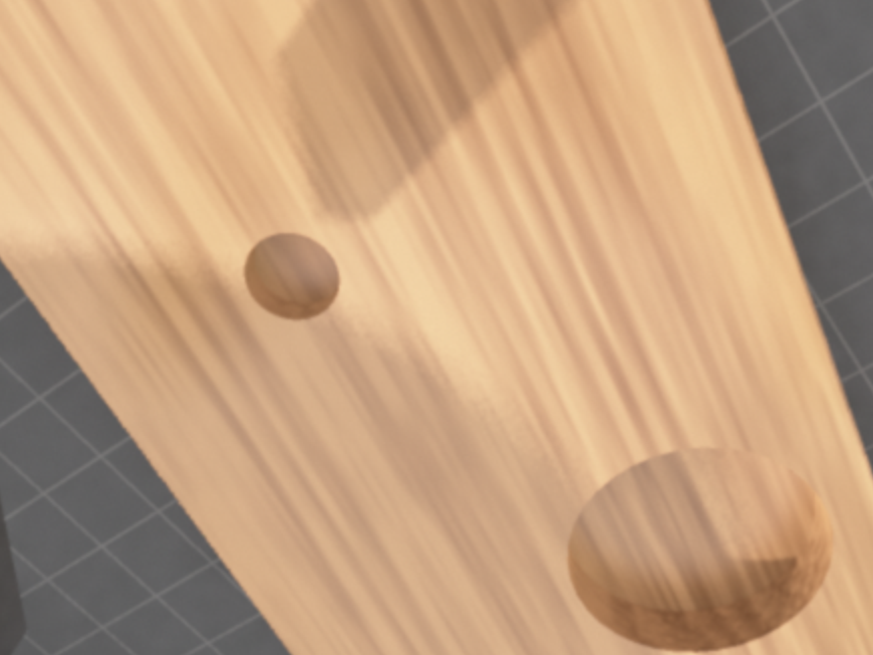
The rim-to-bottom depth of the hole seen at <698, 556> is 0.009m.
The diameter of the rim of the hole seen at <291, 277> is 0.013m.
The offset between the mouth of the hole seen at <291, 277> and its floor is 0.005m.
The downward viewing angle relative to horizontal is 61 deg.
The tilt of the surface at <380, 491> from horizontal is 0 deg.
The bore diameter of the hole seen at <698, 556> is 0.040m.
